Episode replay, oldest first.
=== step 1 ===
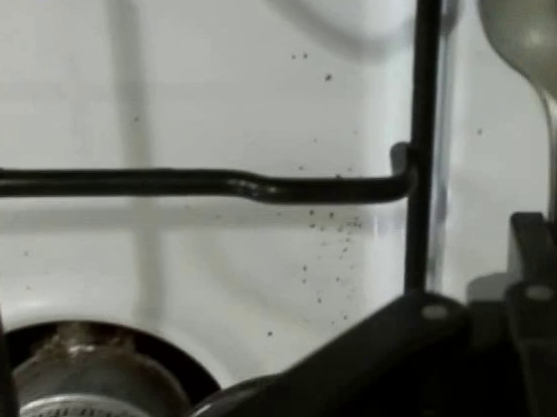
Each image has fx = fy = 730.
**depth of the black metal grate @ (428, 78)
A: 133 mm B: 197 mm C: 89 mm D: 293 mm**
B

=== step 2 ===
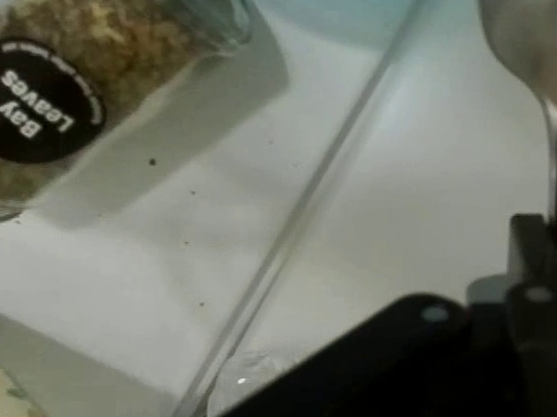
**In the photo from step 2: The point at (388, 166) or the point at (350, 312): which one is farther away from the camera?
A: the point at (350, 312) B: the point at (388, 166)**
A

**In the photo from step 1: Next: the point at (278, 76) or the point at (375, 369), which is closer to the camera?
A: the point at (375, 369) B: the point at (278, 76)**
A

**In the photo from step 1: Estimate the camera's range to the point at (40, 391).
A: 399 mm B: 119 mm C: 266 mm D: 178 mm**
C

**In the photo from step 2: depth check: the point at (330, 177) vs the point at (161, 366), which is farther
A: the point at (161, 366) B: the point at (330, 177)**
A

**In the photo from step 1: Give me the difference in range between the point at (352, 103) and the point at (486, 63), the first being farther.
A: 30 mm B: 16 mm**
A

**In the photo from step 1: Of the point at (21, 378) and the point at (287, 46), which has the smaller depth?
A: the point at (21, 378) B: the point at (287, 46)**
B

